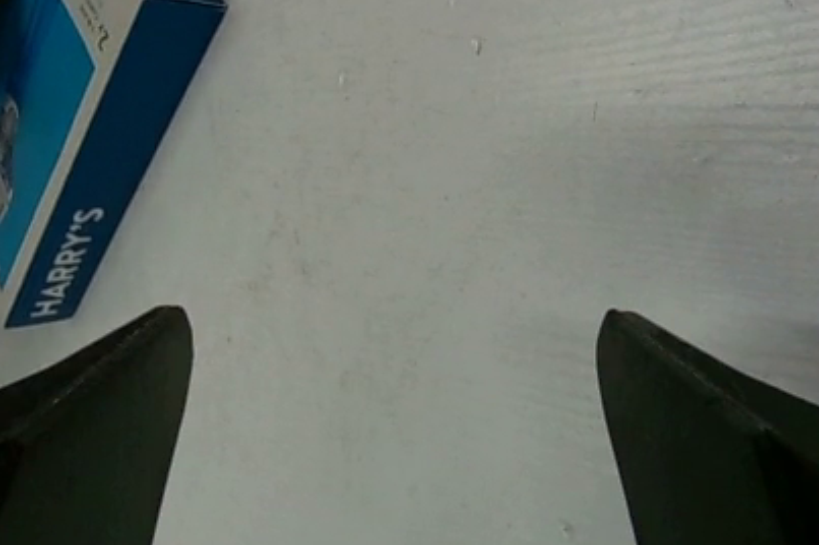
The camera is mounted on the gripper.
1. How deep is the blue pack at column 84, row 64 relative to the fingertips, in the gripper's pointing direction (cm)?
~15.5 cm.
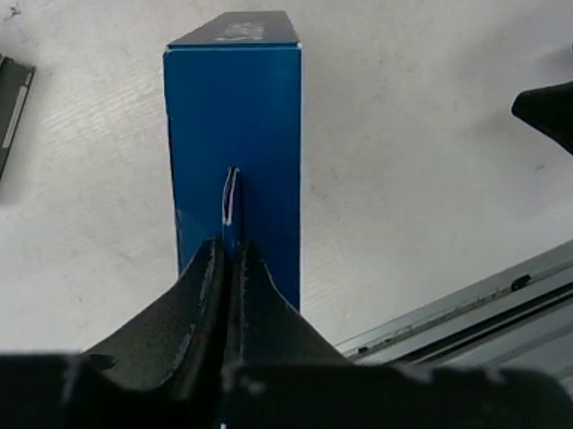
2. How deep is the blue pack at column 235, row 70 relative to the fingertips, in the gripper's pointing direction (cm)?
~3.7 cm.
